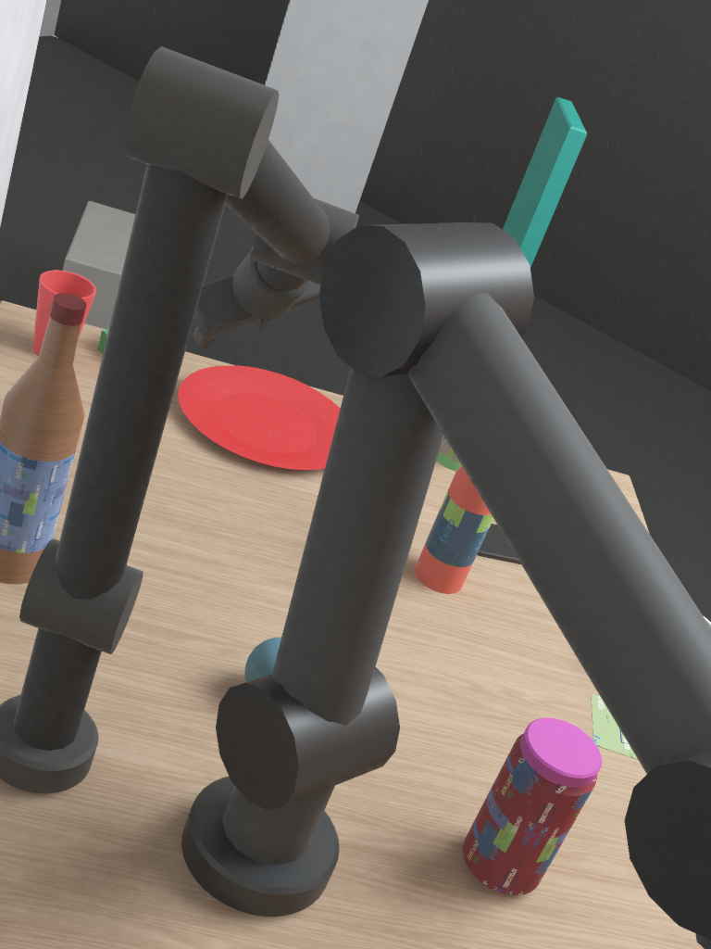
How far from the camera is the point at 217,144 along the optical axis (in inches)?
32.91

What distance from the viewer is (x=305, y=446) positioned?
1.780 metres

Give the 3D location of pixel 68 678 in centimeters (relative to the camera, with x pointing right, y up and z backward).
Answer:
(-23.2, -16.5, -112.4)

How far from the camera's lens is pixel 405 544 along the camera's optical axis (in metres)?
1.012

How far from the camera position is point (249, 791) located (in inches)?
42.91

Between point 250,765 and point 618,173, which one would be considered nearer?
point 250,765

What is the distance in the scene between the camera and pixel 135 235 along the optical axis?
0.901m

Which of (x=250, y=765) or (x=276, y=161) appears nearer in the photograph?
(x=276, y=161)

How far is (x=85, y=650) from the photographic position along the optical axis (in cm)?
111.3

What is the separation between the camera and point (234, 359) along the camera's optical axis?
3.894 metres

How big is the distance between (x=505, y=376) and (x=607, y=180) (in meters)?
4.069

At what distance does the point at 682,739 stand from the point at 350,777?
1.272ft

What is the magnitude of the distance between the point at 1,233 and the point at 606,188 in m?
2.041

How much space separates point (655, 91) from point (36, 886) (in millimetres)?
4033

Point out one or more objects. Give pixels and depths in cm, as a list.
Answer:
- jar (531, 806): 118.6 cm
- bottle (39, 443): 129.4 cm

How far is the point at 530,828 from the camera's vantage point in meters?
1.197

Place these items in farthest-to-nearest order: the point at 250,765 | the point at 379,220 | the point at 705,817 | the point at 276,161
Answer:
the point at 379,220
the point at 250,765
the point at 276,161
the point at 705,817

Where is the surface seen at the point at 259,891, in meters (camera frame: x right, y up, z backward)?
(-0.077, -0.334, -1.117)
